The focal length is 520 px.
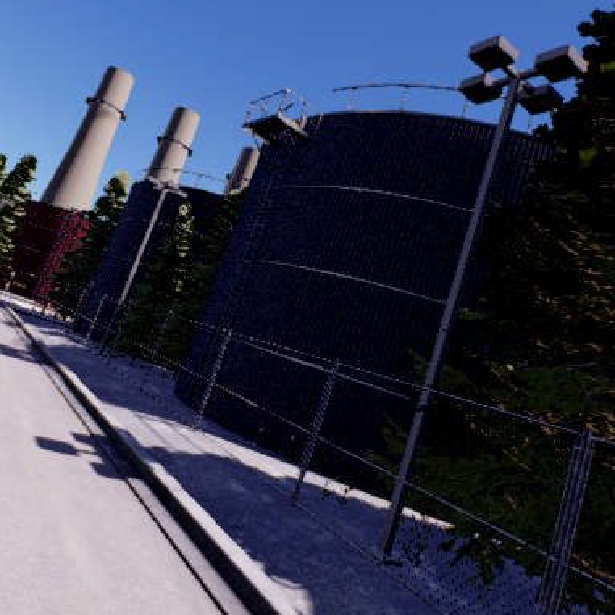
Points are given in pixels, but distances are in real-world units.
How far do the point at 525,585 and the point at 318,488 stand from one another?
191 inches

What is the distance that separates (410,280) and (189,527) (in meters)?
11.1

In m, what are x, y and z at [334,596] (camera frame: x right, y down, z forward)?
(0.33, 3.96, 7.55)

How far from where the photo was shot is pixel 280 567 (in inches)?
330

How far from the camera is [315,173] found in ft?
62.2

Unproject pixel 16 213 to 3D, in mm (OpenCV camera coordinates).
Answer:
(-35753, -11533, 59443)

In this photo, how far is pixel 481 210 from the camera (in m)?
10.6

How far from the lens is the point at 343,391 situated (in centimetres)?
1646

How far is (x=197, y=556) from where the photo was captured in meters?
6.91

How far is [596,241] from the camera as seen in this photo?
1214 centimetres

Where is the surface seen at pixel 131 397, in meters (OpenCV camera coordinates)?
(-6.06, 3.04, 17.39)

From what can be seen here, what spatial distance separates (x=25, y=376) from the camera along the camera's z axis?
1452 centimetres

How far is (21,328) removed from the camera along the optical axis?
1024 inches

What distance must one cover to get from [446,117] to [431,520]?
12.5 meters

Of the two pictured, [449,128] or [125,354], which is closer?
[449,128]

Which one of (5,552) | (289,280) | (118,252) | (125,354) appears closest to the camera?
(5,552)

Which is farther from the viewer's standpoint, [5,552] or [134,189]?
[134,189]

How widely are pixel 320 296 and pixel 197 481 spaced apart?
8.18m

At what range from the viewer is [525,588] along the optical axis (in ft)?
38.4

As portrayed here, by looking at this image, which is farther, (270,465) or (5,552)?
(270,465)

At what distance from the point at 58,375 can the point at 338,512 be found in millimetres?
10124

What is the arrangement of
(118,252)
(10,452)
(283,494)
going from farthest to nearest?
1. (118,252)
2. (283,494)
3. (10,452)

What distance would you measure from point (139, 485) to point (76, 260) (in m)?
40.1
